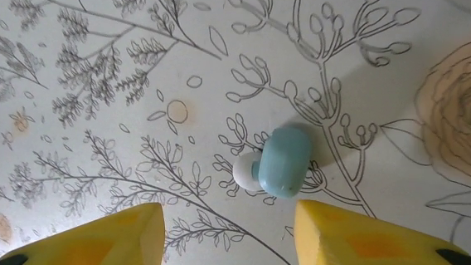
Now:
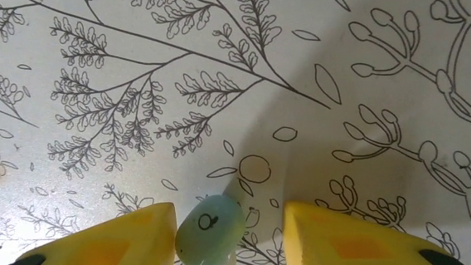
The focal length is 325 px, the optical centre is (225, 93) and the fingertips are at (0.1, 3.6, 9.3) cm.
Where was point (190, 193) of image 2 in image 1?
[137, 134]
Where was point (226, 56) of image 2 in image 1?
[156, 26]
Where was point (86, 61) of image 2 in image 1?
[76, 38]
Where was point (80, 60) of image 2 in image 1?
[73, 37]
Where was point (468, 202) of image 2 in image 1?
[325, 132]
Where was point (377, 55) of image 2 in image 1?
[247, 16]
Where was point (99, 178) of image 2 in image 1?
[82, 125]
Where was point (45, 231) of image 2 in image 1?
[48, 172]
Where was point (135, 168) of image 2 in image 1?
[103, 116]
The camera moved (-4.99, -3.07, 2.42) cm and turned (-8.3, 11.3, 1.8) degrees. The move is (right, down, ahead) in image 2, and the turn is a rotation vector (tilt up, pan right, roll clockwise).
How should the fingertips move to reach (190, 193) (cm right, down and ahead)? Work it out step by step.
Match in image 1: (137, 134)
Lens distortion: small
With the camera's turn undone = (137, 134) rotated by (8.3, -11.3, -1.8) degrees = (65, 92)
Shift in x = 65 - 190 = -125 px
Pixels from centre = 65 - 225 = -160 px
Depth = (focal length · move right - pixels from centre · move ahead) / shift = (325 · (-4.99) - (-160) · 2.42) / (-125) = (-1621.75 - (-387.2)) / (-125) = -1234.55 / (-125) = 9.9 cm
Right of the camera = (x - centre x) · depth / focal length = (190 - 225) · 9.9 / 325 = -1.1 cm
Down from the camera = (y - centre y) · depth / focal length = (193 - 93) · 9.9 / 325 = 3.0 cm
From the fingertips = (right, down, depth) - fingertips = (-1.1, 3.0, 9.9) - (0.1, 3.6, 9.3) = (-1.2, -0.6, 0.6) cm
Between the fingers? maybe
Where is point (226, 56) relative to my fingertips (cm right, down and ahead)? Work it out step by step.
Match in image 1: (156, 26)
Lens distortion: small
With the camera's turn undone = (156, 26) rotated by (8.3, -11.3, -1.8) degrees = (77, -28)
Shift in x = 77 - 226 = -149 px
Pixels from centre = 77 - 225 = -148 px
Depth = (focal length · move right - pixels from centre · move ahead) / shift = (325 · (-4.99) - (-148) · 2.42) / (-149) = (-1621.75 - (-358.16)) / (-149) = -1263.59 / (-149) = 8.5 cm
Right of the camera = (x - centre x) · depth / focal length = (226 - 225) · 8.5 / 325 = 0.0 cm
Down from the camera = (y - centre y) · depth / focal length = (56 - 93) · 8.5 / 325 = -1.0 cm
From the fingertips = (right, down, depth) - fingertips = (0.0, -1.0, 8.5) - (0.1, 3.6, 9.3) = (-0.1, -4.6, -0.8) cm
Between the fingers? no
